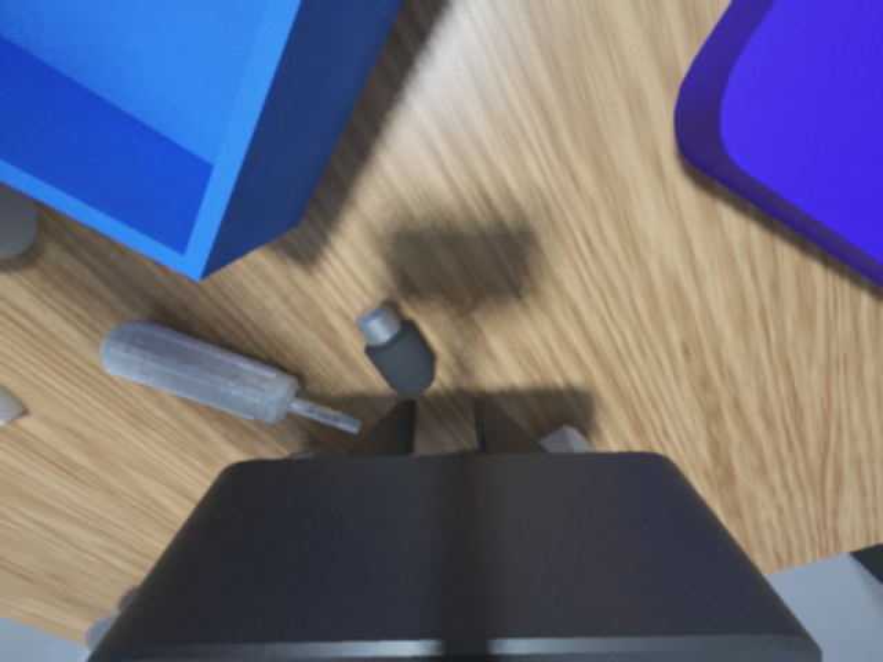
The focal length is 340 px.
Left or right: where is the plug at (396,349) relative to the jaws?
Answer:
Relative to the gripper, the plug at (396,349) is on the left.
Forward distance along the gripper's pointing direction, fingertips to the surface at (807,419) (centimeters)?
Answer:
The axial distance from the jaws to the surface at (807,419) is 1.3 centimeters.
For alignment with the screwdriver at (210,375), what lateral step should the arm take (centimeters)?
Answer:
The left/right displacement of the screwdriver at (210,375) relative to the tool tip is 9.2 centimeters to the left.
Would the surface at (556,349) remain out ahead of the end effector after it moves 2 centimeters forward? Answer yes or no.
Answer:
No
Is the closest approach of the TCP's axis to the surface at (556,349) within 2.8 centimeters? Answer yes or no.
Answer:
No
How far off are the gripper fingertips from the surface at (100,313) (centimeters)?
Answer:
The surface at (100,313) lies roughly 15.0 centimeters from the fingertips.
